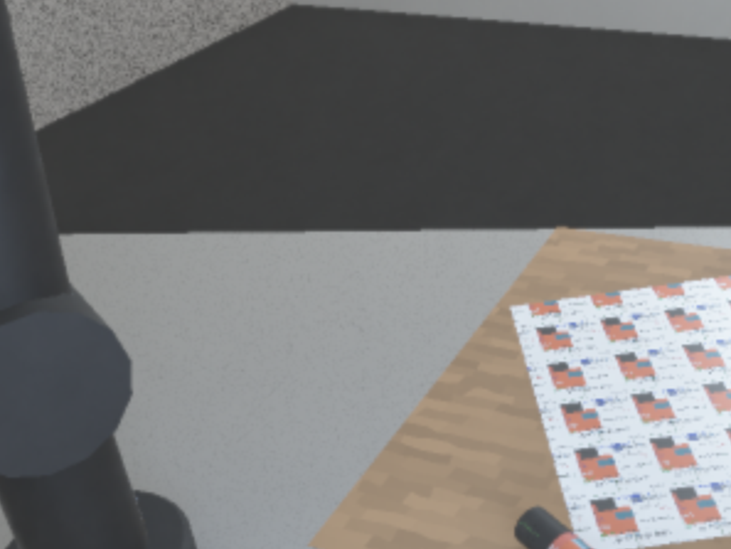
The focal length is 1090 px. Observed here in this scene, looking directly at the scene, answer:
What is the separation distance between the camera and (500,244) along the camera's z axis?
40.08 inches

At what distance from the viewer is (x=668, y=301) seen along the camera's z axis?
0.893m

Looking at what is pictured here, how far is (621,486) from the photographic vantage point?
2.333ft

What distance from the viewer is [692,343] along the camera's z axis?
2.748 ft

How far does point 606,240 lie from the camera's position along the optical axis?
997 mm

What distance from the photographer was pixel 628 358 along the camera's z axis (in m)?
0.833

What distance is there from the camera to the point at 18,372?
55.6cm

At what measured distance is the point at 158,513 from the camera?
27.72 inches

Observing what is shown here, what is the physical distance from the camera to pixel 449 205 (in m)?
2.963
